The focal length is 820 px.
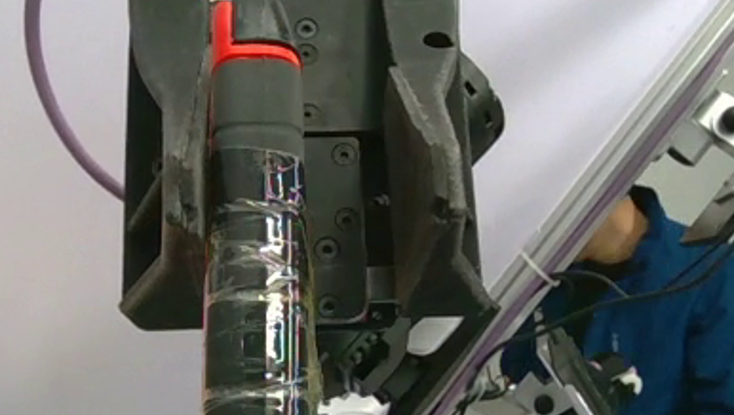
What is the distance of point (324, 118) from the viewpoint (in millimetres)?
221

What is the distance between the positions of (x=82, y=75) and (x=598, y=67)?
0.45 meters

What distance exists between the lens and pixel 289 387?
0.413 feet

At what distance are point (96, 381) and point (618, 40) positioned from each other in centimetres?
56.7

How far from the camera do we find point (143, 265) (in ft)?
0.65

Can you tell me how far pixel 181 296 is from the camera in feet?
0.57

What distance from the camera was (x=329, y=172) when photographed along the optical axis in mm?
218

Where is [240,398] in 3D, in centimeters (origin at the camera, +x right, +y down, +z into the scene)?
(-2.0, 3.0, 12.3)

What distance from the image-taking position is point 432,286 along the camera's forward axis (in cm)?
18.3

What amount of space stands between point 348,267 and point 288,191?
67 millimetres

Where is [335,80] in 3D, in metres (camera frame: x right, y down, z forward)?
(-0.009, -0.033, 0.225)

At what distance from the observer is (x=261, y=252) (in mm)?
135

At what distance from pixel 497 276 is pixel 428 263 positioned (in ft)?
2.06

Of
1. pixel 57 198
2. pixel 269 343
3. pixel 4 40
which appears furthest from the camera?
pixel 57 198

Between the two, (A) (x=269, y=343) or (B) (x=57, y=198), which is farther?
(B) (x=57, y=198)

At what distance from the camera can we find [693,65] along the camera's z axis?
2.462ft

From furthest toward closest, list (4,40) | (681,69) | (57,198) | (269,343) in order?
(681,69), (57,198), (4,40), (269,343)

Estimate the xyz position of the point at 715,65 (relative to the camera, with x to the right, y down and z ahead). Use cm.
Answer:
(30.5, -12.2, 75.4)

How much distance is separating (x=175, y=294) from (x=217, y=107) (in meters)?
0.05

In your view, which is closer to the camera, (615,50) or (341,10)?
(341,10)

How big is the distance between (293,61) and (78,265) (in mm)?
608

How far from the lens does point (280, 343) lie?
0.13 meters

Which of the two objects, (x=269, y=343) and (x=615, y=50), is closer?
(x=269, y=343)
